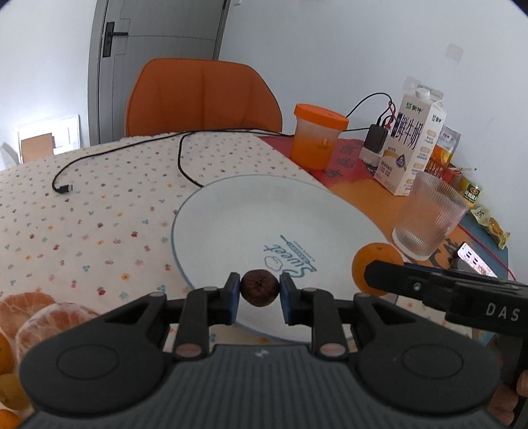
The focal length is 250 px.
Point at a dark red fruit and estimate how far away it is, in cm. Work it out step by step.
Pixel: (259, 285)
Opposite edges: (247, 301), (270, 273)
Size in the image = √((270 − 247)² + (301 − 273)²) = 36 px
Physical size ≈ 2.1 cm
Depth = focal length × physical size ÷ size in the image = 250 × 2.1 ÷ 36 = 14.6 cm
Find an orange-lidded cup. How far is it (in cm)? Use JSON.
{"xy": [319, 127], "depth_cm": 39.8}
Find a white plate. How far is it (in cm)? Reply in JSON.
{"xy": [241, 224], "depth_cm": 25.4}
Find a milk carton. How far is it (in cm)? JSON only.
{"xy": [408, 149], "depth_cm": 39.4}
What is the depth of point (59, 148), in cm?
113.1
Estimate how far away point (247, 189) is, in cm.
27.4
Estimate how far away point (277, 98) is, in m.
1.12
